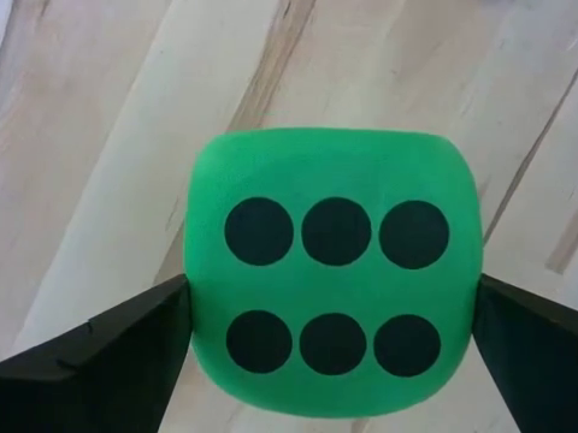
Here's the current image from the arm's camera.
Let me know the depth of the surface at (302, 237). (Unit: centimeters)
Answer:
Approx. 9.6 cm
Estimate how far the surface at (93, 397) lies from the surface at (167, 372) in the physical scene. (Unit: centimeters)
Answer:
Approx. 2.8 cm
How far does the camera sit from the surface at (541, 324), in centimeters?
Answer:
Approx. 7.6 cm
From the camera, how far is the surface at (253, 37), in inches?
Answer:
Approx. 6.6 in
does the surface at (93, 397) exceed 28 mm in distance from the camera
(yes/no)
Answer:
Yes
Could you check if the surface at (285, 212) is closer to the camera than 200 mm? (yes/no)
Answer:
Yes
